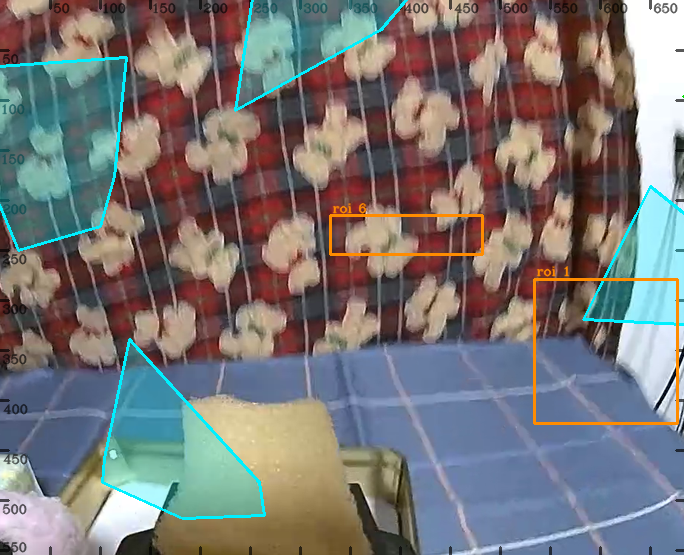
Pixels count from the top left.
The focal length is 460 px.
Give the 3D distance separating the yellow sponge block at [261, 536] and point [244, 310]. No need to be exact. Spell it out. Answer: forty-two centimetres
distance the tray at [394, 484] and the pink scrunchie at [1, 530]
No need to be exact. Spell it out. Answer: twenty-one centimetres
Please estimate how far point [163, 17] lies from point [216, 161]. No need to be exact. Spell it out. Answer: sixteen centimetres
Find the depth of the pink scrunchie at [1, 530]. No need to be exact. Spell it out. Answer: ten centimetres
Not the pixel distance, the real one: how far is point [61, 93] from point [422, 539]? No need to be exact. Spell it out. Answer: forty-nine centimetres
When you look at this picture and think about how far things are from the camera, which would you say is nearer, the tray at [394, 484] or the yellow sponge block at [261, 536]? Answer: the yellow sponge block
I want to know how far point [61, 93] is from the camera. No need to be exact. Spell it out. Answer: thirty-six centimetres
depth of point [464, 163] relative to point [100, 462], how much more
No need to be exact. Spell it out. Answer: twenty-three centimetres
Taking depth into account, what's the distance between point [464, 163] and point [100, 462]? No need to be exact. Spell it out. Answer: forty-three centimetres
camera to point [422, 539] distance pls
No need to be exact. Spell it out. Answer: twenty-four centimetres
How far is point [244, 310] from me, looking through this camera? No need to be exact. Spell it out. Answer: forty-eight centimetres
